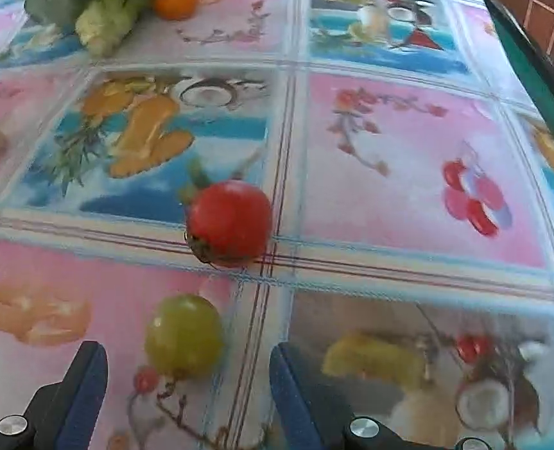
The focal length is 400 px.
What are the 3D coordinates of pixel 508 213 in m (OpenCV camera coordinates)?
(0.116, -0.007, 0.172)

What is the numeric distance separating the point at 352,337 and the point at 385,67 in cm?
18.7

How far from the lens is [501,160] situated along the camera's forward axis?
19.4 cm

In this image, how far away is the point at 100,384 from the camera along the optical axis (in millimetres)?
98

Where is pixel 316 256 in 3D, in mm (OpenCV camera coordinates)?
(16, 12, 152)

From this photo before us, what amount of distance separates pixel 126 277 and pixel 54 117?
13.1cm

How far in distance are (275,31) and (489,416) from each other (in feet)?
0.883

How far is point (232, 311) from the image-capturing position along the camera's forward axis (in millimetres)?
137

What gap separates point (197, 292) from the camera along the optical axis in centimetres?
14.0

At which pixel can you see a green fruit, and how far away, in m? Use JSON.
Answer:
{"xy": [185, 345], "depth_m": 0.109}

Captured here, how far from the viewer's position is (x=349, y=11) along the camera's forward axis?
0.946ft

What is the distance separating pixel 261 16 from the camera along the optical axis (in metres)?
0.285

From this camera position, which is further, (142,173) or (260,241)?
(142,173)

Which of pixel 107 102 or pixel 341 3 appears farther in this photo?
pixel 341 3

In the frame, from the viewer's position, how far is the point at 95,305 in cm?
13.4

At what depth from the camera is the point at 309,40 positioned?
262 mm

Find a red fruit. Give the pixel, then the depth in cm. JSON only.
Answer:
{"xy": [229, 223], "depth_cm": 13.2}

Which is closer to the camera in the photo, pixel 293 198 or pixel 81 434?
pixel 81 434

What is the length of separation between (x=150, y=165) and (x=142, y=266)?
2.24 inches
